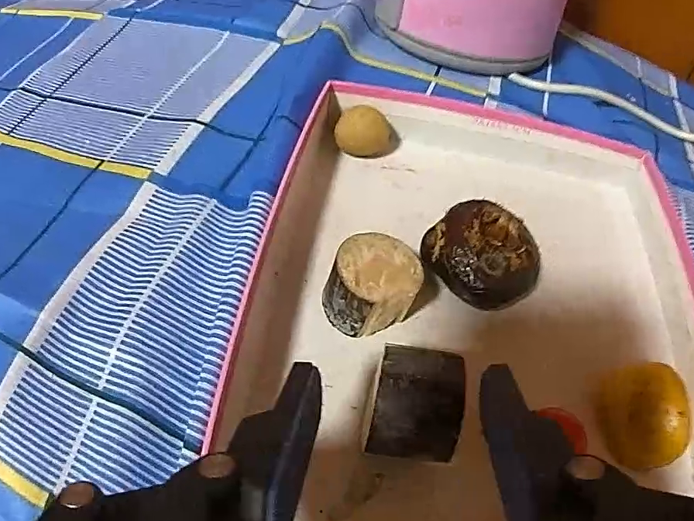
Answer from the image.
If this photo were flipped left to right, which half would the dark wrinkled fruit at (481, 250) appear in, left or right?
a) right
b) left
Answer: b
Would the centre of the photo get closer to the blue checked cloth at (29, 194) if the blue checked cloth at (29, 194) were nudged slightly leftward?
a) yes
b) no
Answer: b
